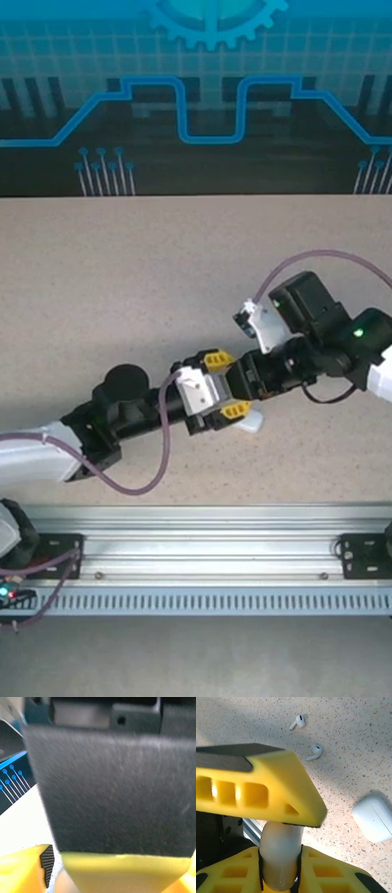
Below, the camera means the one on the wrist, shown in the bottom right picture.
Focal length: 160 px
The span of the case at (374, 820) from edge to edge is 4.3 cm.
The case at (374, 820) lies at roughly 20.9 cm from the camera.
